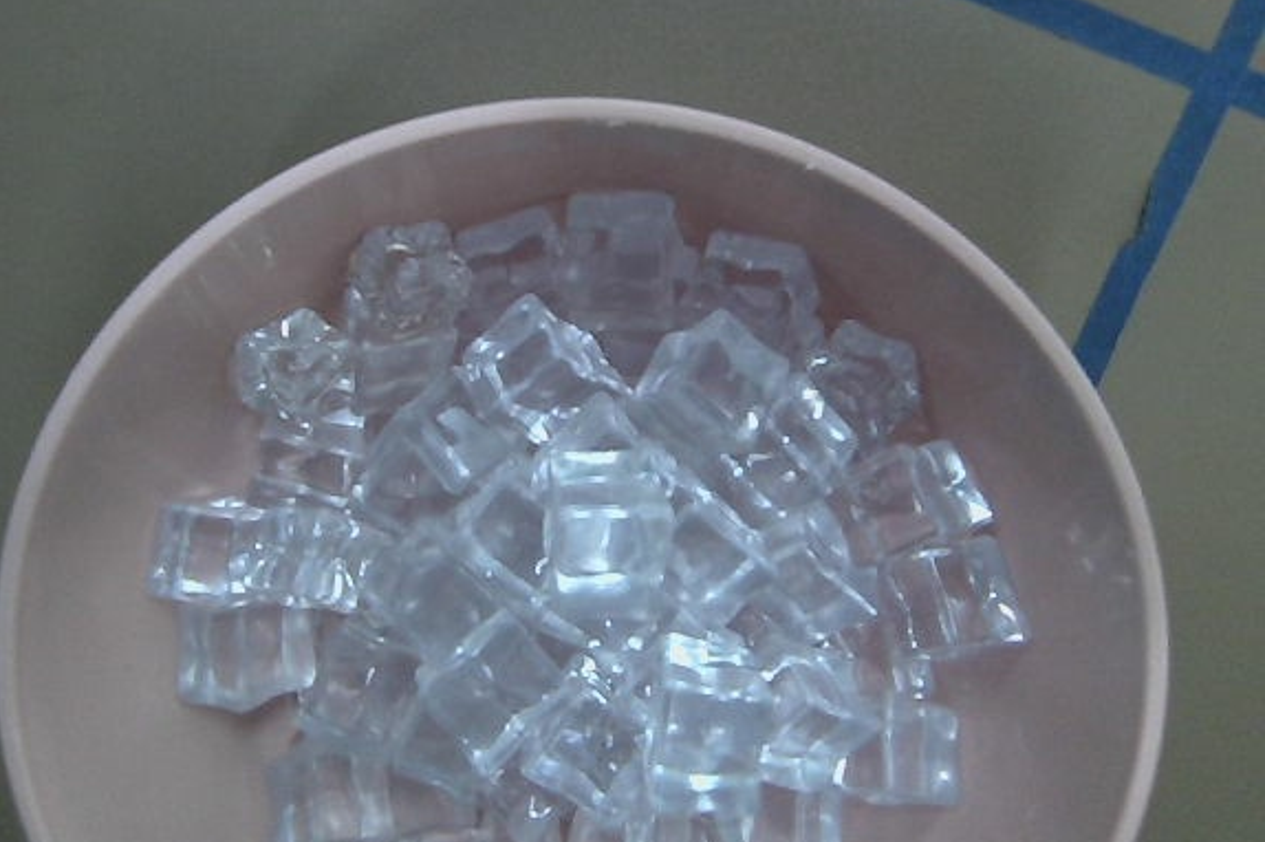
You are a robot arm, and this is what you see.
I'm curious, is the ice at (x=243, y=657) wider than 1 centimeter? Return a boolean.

true

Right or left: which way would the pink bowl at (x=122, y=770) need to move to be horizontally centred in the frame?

right

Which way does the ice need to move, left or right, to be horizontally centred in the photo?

right

